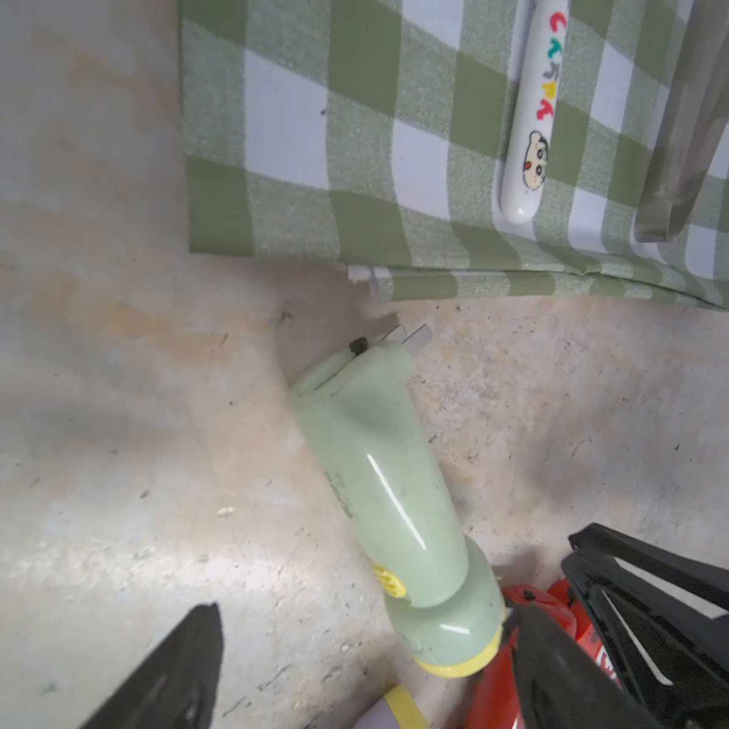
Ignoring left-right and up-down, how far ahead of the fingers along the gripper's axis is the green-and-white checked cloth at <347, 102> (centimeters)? Approximately 7 centimeters
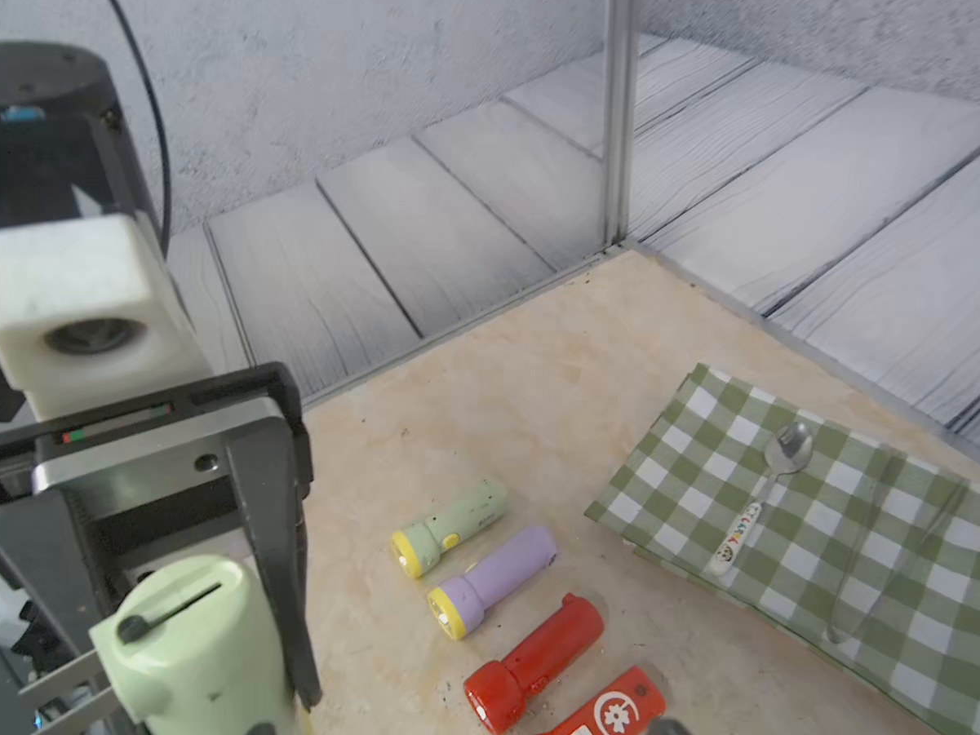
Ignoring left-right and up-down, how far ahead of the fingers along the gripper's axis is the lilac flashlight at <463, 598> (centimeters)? Approximately 28 centimeters
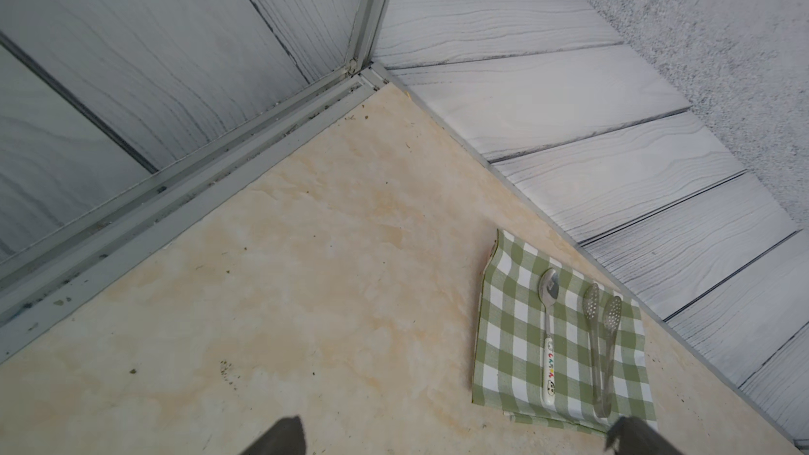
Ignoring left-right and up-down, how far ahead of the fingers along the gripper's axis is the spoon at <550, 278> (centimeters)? Approximately 35 centimeters
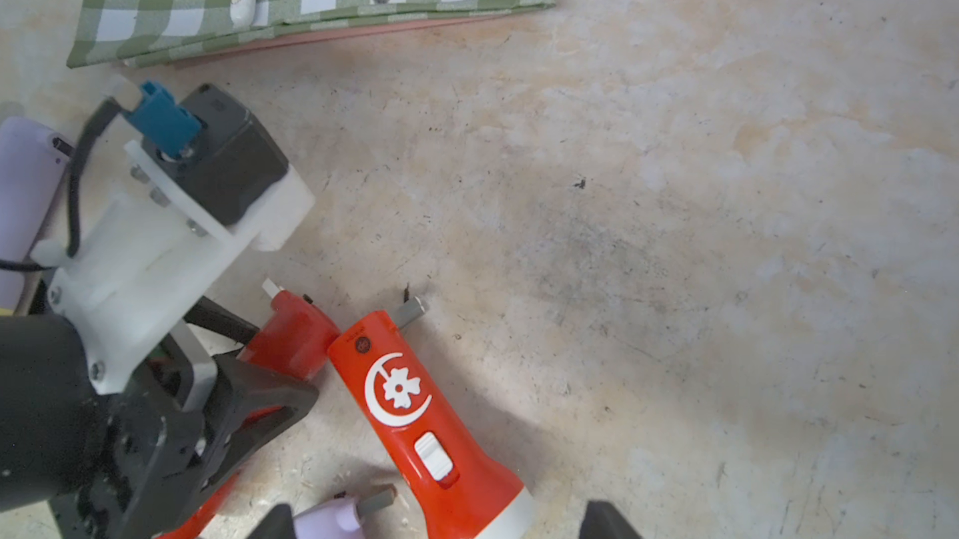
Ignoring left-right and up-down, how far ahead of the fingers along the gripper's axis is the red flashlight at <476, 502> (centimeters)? Approximately 6 centimeters
